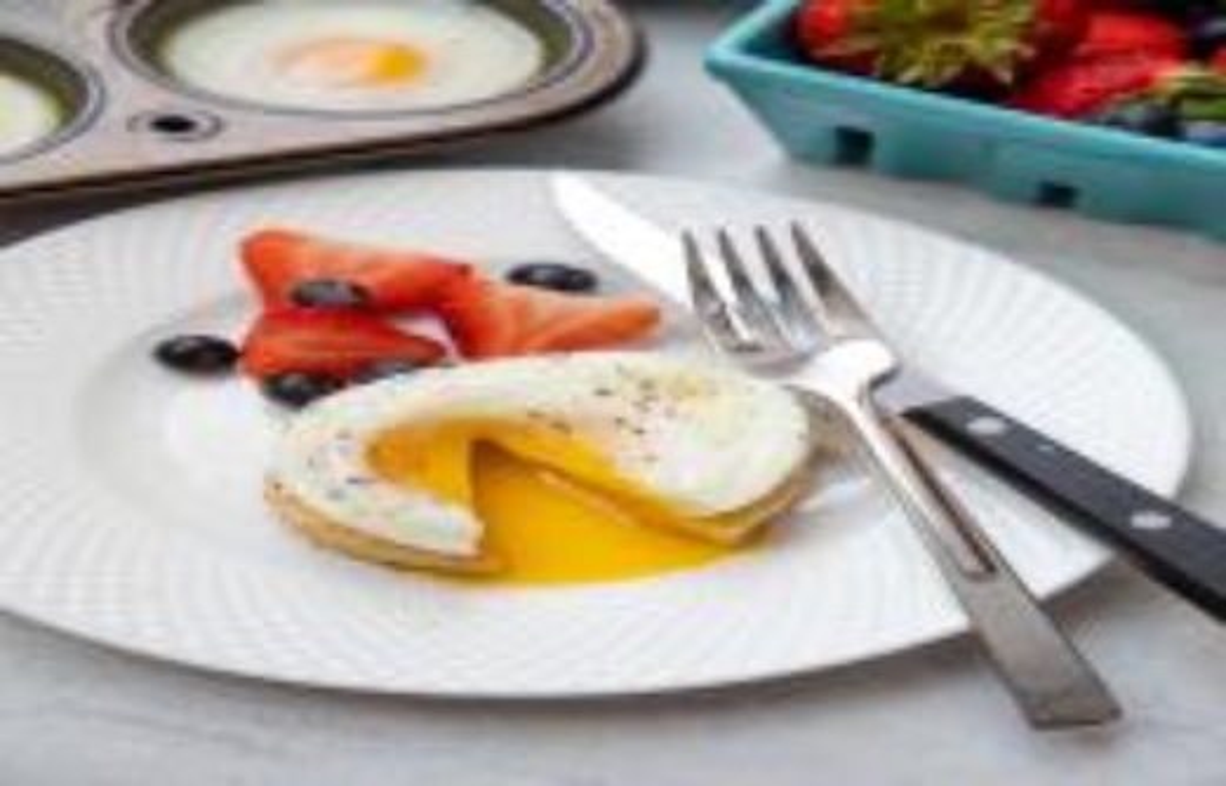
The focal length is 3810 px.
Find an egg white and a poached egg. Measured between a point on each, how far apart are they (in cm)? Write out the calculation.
Egg white: pixel (575, 391), depth ≈ 60.2 cm
Poached egg: pixel (547, 467), depth ≈ 59.9 cm
Gap across the image ≈ 1.3 cm
Depth gap = 60.2 - 59.9 = 0.3 cm
Total distance = sqrt(gap across the image^2 + depth gap^2) = sqrt(1.3^2 + 0.3^2) = 1.3 cm
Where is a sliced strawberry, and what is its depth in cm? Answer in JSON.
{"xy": [344, 264], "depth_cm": 65.1}
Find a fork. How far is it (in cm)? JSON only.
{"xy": [848, 384], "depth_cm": 61.9}
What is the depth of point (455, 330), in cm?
64.3
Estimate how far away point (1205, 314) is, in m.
0.693
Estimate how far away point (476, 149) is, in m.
0.739
